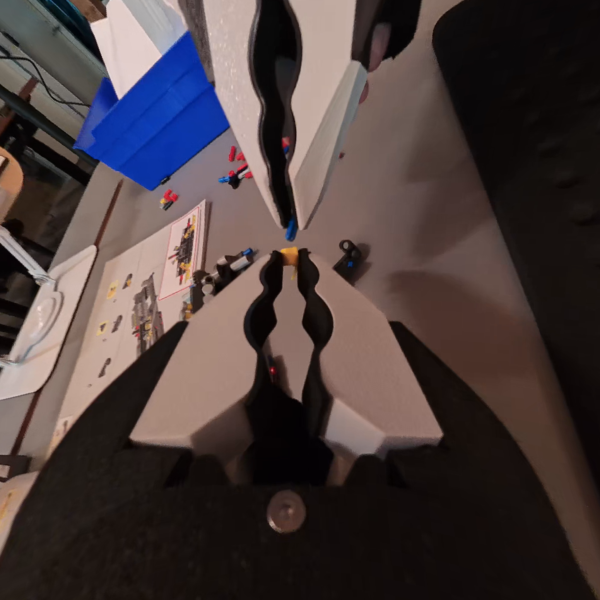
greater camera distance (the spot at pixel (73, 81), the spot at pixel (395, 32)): The spot at pixel (73, 81).
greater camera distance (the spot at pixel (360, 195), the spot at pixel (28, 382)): The spot at pixel (28, 382).
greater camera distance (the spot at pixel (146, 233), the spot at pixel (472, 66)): The spot at pixel (146, 233).
